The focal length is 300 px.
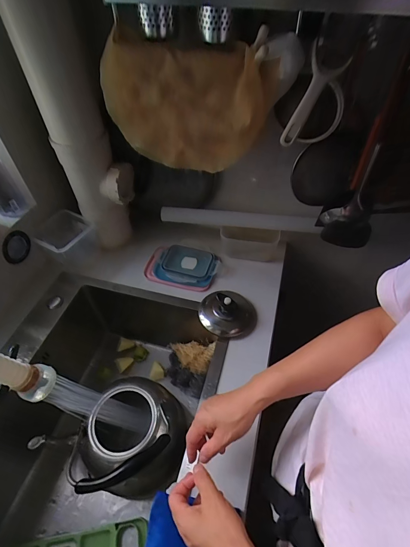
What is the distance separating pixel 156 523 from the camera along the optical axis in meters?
0.43

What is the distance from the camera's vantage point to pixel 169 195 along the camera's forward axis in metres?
0.76

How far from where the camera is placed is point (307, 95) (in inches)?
16.90

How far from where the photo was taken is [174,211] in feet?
2.43

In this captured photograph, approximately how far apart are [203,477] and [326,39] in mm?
600

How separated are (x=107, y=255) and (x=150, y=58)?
0.46 meters

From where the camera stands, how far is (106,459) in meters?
0.55

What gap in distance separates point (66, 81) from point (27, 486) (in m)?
0.81

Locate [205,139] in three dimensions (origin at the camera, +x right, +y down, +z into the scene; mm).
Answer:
(0, -233, 514)

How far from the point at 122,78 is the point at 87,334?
0.75m

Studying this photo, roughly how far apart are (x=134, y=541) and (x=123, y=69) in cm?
84.5

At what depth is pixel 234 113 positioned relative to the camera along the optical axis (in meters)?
0.48

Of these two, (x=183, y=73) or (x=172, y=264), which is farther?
(x=172, y=264)

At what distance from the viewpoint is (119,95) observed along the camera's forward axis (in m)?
0.50

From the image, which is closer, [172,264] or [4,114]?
[4,114]

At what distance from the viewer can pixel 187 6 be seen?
1.343ft

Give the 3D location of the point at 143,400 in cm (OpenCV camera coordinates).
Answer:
(-12.7, 26.2, 60.9)

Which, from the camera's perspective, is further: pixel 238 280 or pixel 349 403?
pixel 238 280

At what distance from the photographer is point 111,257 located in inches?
30.41

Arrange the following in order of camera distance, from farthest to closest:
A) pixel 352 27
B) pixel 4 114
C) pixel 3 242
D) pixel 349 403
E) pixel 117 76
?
pixel 3 242 > pixel 4 114 > pixel 117 76 > pixel 352 27 > pixel 349 403

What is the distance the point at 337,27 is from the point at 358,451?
19.10 inches

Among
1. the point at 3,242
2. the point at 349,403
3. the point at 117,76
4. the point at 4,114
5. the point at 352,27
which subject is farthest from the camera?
the point at 3,242

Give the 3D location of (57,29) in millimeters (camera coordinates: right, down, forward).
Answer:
(-241, -400, 485)
